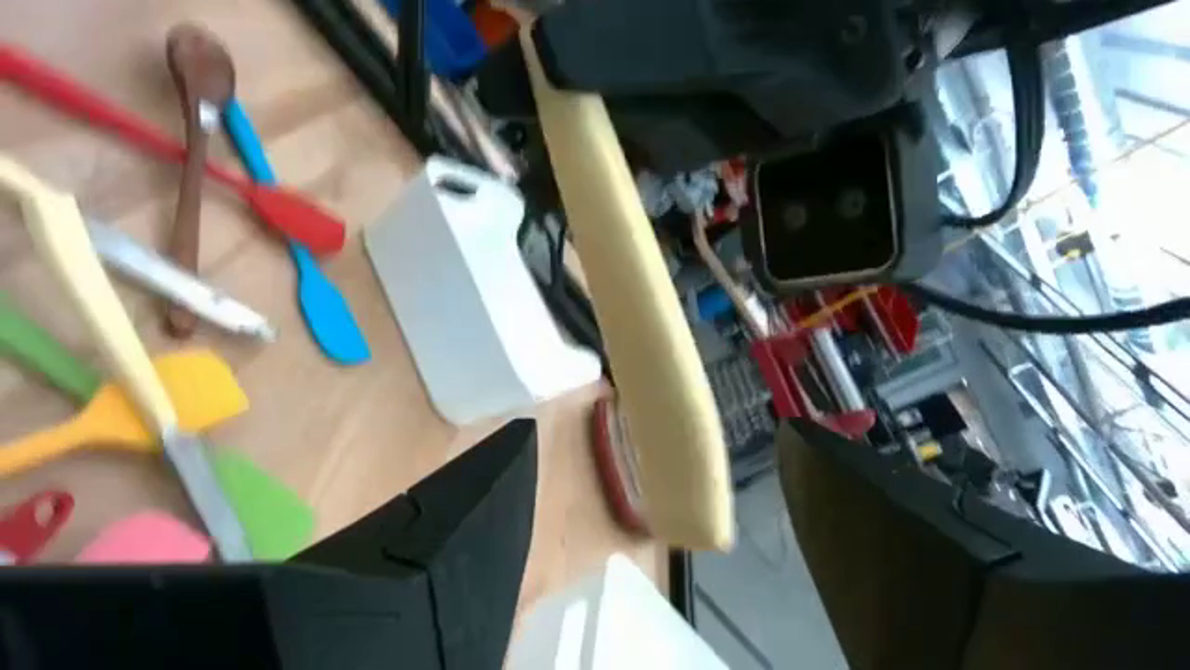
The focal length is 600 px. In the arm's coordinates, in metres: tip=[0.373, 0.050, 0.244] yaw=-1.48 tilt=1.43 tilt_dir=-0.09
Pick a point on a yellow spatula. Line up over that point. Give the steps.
Yellow spatula: at (105, 427)
Going straight down, the gripper lands at: (655, 442)
Error right in the picture ≈ -0.059 m
Error up in the picture ≈ 0.108 m
Picture right, in the arm's axes = (cos(yaw), sin(yaw)) = (cos(-1.48), sin(-1.48)) = (0.091, -0.996)
Picture up, in the arm's axes = (-sin(yaw), cos(yaw)) = (0.996, 0.091)
Move = error right * picture right + error up * picture up = -0.059 * (0.091, -0.996) + 0.108 * (0.996, 0.091) = (0.102, 0.069) m
Target = tip + move = (0.373, 0.050) + (0.102, 0.069) = (0.475, 0.119) m
Length of the move = sqrt(0.102^2 + 0.069^2) = 0.123 m
Lined up already (within 0.02 m)? 0.123 >= 0.02, so no
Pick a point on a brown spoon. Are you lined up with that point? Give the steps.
Brown spoon: at (196, 54)
Going straight down, the gripper lands at: (655, 442)
Error right in the picture ≈ -0.175 m
Error up in the picture ≈ 0.334 m
Picture right, in the arm's axes = (cos(yaw), sin(yaw)) = (cos(-1.48), sin(-1.48)) = (0.091, -0.996)
Picture up, in the arm's axes = (-sin(yaw), cos(yaw)) = (0.996, 0.091)
Move = error right * picture right + error up * picture up = -0.175 * (0.091, -0.996) + 0.334 * (0.996, 0.091) = (0.317, 0.205) m
Target = tip + move = (0.373, 0.050) + (0.317, 0.205) = (0.690, 0.255) m
Length of the move = sqrt(0.317^2 + 0.205^2) = 0.378 m
Lined up (within 0.02 m)? 0.378 >= 0.02, so no
